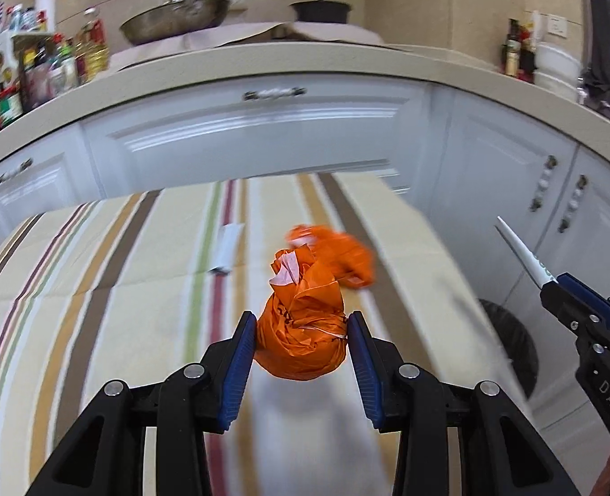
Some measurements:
- Which is nearer to us in this shot, the striped tablecloth at pixel x=101, y=275 or pixel x=342, y=104?
- the striped tablecloth at pixel x=101, y=275
- Is the separation between pixel x=217, y=119 and the camera under 90 centimeters?
- yes
- distance camera the knotted orange bag at pixel x=303, y=329
(Unit: cm)
- roughly 10.5 centimeters
- What distance separates pixel x=125, y=285 from the camera (cm)?
- roughly 24.7 centimeters
- Between the knotted orange bag at pixel x=303, y=329 and the striped tablecloth at pixel x=101, y=275, what's the distance (cm)?
- roughly 28.0 centimeters
- Estimate the distance between the camera and pixel x=388, y=74. (Unit: cm)
- roughly 51.4 centimeters
- Which is the closer of the two, pixel x=450, y=204 or pixel x=161, y=280?
- pixel x=161, y=280
